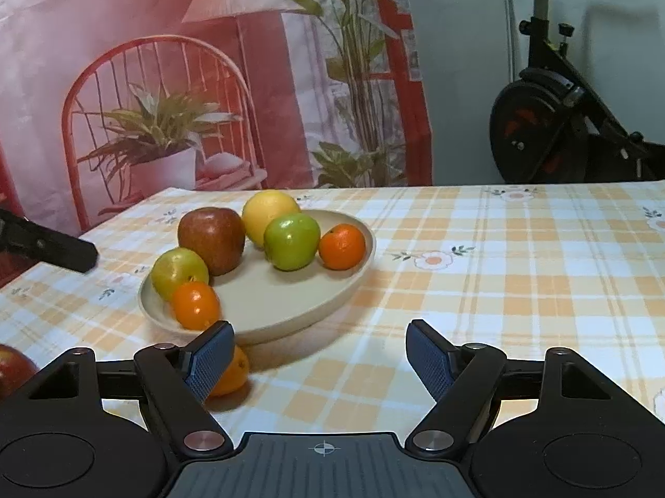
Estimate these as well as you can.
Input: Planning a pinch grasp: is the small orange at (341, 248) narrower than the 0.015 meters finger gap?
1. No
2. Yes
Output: 1. No
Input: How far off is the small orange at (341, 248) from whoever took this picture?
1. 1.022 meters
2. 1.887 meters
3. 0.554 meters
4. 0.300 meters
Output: 4. 0.300 meters
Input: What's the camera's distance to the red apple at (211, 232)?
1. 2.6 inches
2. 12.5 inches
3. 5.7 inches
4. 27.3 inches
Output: 2. 12.5 inches
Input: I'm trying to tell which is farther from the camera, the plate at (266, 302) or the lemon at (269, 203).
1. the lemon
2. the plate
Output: 1. the lemon
